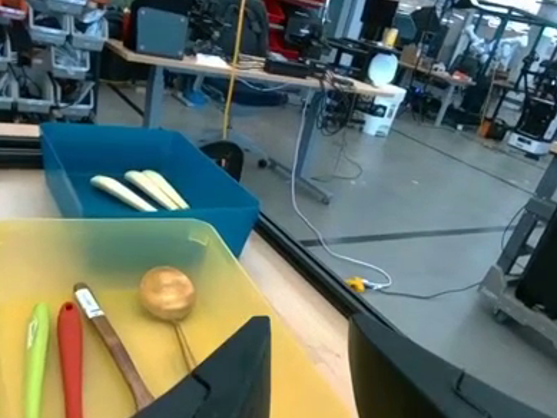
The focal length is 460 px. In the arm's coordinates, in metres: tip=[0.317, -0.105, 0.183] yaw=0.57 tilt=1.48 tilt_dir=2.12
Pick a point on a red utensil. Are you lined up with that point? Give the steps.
Red utensil: at (68, 370)
Where the gripper would land if lowered straight down: below the image
Error right in the image: about -0.114 m
Error up in the image: about 0.158 m
Image right, in the arm's axes = (cos(yaw), sin(yaw)) = (cos(0.57), sin(0.57)) = (0.842, 0.540)
Image up, in the arm's axes = (-sin(yaw), cos(yaw)) = (-0.540, 0.842)
Move = error right * image right + error up * image up = -0.114 * (0.842, 0.540) + 0.158 * (-0.540, 0.842) = (-0.181, 0.071) m
Target = tip + move = (0.317, -0.105) + (-0.181, 0.071) = (0.136, -0.034) m
Length of the move = sqrt((-0.181)^2 + 0.071^2) = 0.194 m
Lined up (within 0.02 m)? 0.194 >= 0.02, so no
